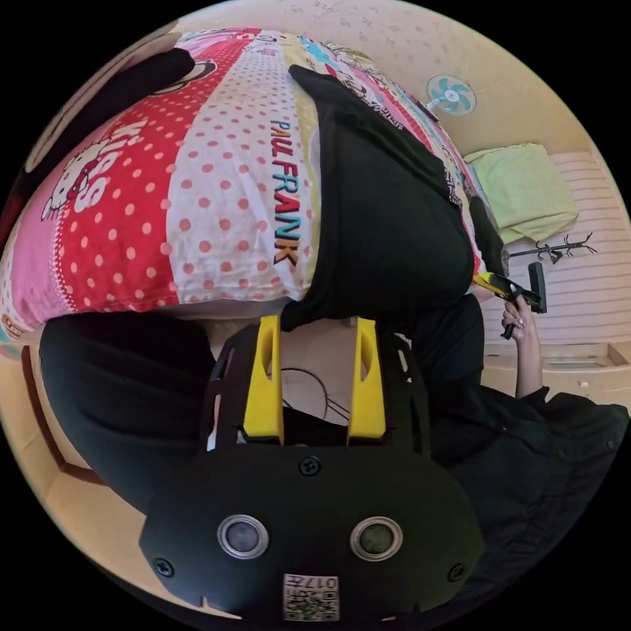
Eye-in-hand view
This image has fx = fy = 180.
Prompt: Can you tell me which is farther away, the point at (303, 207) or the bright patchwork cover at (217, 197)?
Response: point at (303, 207)

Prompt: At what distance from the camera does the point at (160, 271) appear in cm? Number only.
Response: 11.6

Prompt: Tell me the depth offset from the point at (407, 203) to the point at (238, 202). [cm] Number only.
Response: -13.5

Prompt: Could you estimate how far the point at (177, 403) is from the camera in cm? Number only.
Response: 12.9

